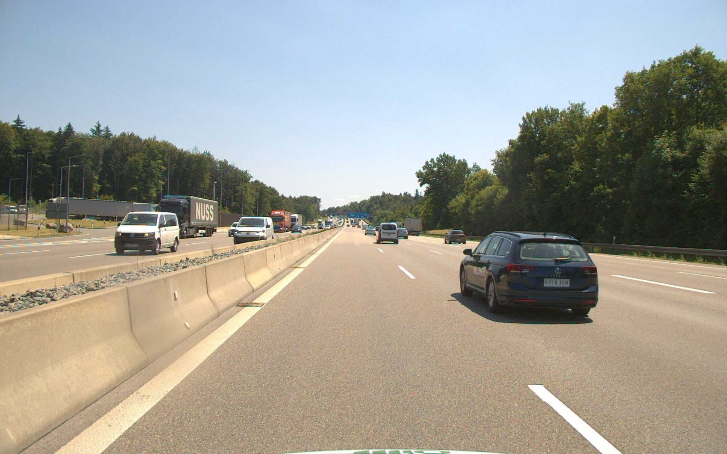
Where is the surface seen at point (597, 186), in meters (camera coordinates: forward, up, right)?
(60.60, 3.47, 22.64)

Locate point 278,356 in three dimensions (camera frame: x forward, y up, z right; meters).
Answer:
(7.16, -1.49, -1.06)

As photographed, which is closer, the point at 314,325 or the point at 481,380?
the point at 481,380

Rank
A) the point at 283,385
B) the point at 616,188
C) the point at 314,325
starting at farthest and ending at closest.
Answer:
the point at 616,188 → the point at 314,325 → the point at 283,385

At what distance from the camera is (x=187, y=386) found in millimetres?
5882

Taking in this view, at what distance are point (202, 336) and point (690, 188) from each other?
4471 centimetres

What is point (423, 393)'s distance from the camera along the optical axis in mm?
5627

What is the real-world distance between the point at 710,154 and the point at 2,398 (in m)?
42.2

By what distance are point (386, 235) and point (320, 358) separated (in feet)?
149

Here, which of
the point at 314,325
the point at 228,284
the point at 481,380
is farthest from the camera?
the point at 228,284

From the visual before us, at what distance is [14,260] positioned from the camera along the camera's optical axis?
78.5 feet

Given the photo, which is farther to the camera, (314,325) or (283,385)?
(314,325)

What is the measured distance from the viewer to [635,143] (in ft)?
176

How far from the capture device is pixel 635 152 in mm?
55046

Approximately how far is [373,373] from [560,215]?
71093mm

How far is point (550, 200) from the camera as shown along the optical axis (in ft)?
233

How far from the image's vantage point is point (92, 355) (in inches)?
215

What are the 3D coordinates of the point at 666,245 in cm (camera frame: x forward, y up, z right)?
(4593, -158, 2230)

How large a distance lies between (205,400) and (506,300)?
6118 millimetres

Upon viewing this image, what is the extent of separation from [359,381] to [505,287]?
485 cm

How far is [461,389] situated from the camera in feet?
19.0

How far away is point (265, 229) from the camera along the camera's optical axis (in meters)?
38.6

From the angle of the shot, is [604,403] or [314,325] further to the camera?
[314,325]
